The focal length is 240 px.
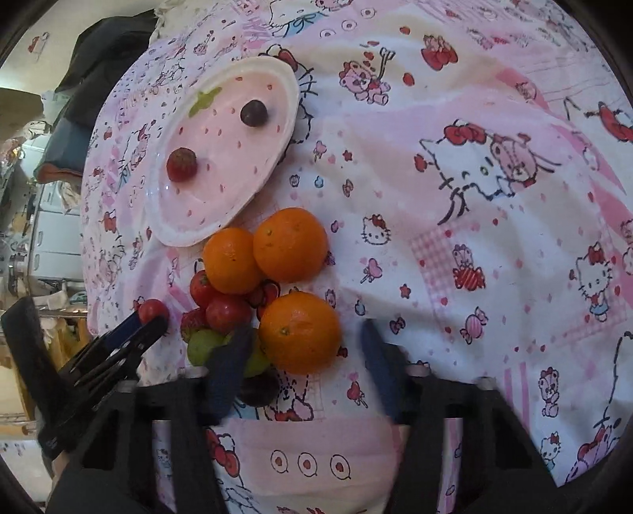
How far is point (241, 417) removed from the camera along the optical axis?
14.8 cm

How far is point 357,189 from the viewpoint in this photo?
0.13 metres

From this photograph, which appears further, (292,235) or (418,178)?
(292,235)

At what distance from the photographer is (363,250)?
0.13 metres

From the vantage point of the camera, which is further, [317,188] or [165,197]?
[165,197]

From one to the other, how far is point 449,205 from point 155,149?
0.991 ft

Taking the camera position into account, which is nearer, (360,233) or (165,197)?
(360,233)

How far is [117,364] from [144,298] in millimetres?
118

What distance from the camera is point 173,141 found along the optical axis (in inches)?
9.12

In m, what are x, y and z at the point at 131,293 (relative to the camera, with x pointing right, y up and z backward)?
(-0.210, -0.037, -0.235)

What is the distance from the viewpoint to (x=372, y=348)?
87 millimetres

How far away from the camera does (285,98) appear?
16.3cm

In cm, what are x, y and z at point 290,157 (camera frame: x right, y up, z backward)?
(-1.1, 7.4, -15.9)

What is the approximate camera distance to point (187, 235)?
18.4cm

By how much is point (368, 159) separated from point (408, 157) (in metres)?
0.02

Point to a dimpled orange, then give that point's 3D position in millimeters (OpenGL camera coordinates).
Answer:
[298, 333], at (-4, -32, -108)

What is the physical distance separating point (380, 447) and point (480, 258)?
0.347 ft

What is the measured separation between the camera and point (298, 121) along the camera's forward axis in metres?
0.16
